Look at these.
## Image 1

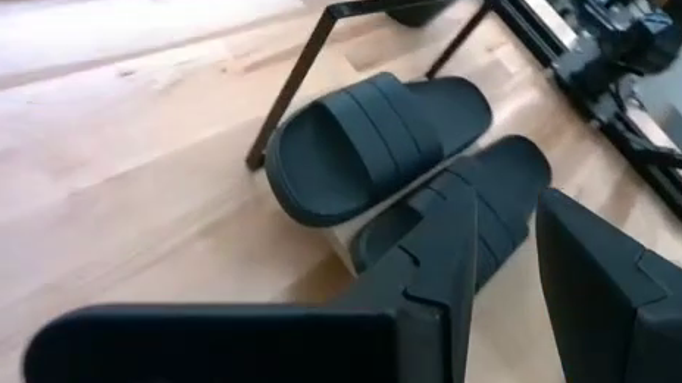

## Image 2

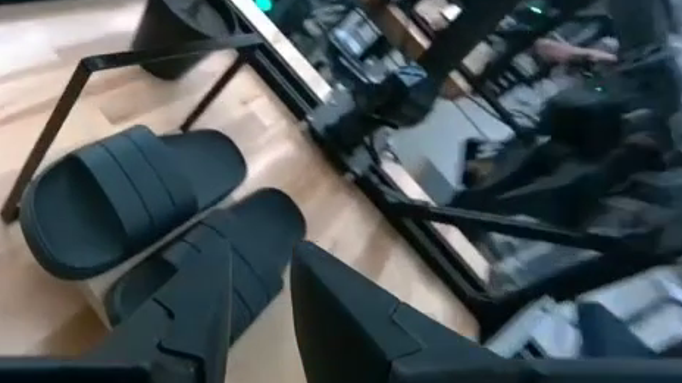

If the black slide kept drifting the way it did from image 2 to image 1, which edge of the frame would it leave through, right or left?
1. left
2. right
2
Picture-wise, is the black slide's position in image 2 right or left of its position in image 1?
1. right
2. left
2
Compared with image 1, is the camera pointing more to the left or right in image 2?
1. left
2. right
2
